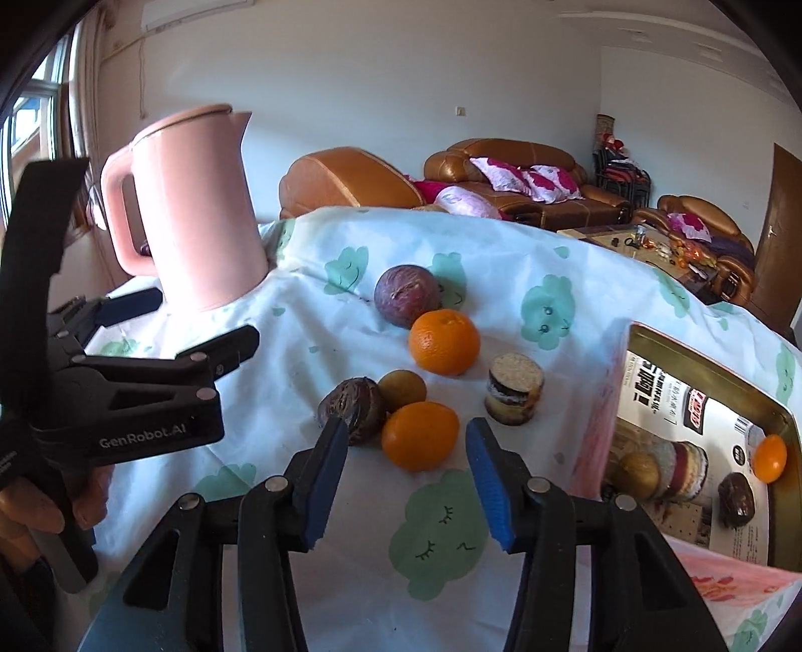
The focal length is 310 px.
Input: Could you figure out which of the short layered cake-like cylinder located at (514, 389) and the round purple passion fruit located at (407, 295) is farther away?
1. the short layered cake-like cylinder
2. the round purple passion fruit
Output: 2
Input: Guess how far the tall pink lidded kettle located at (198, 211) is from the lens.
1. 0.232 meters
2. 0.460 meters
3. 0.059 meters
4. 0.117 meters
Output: 1
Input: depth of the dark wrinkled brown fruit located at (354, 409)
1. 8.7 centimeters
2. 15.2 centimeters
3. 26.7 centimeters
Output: 2
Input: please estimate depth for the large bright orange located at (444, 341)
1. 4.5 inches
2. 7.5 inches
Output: 2
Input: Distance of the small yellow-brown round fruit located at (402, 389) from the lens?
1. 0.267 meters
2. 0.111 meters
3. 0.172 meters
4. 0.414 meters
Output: 3
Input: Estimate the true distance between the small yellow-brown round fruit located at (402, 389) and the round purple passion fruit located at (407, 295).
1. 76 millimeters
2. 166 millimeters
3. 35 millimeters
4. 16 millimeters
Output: 1
